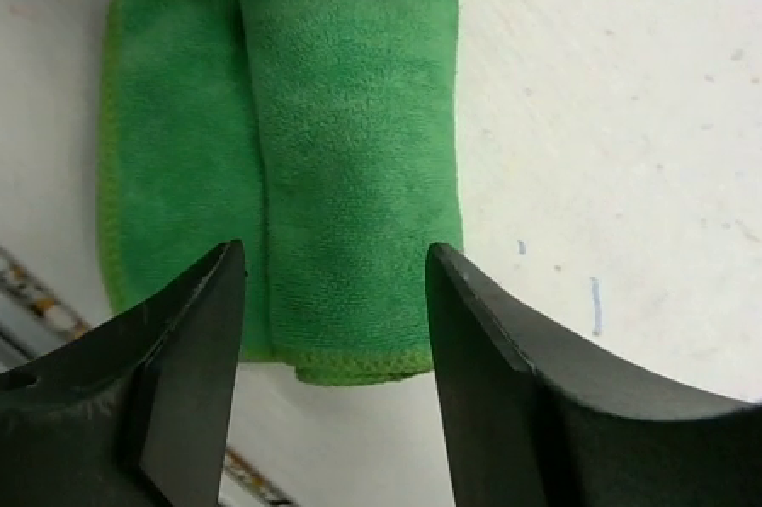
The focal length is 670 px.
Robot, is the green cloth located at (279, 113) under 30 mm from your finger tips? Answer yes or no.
No.
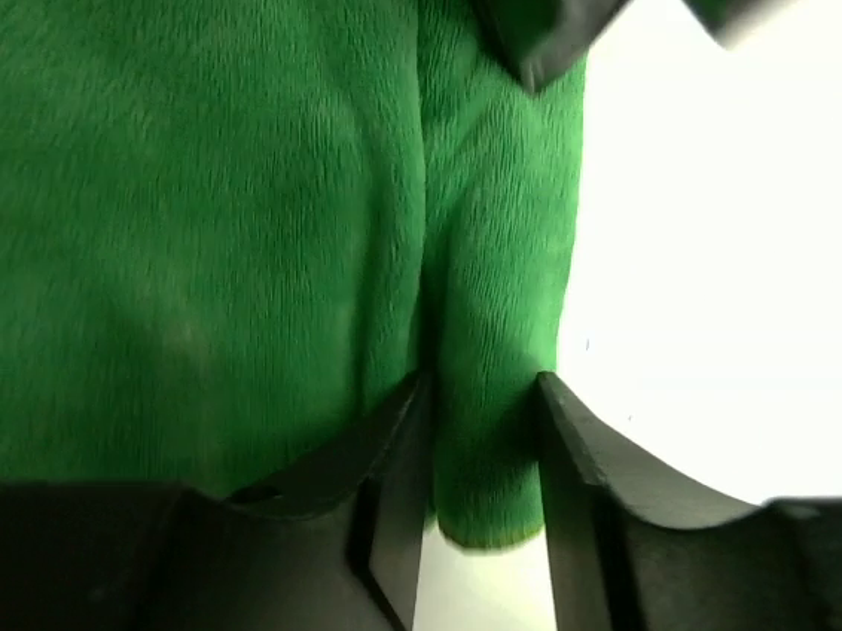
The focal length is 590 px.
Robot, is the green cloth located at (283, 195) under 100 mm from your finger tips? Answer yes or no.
Yes.
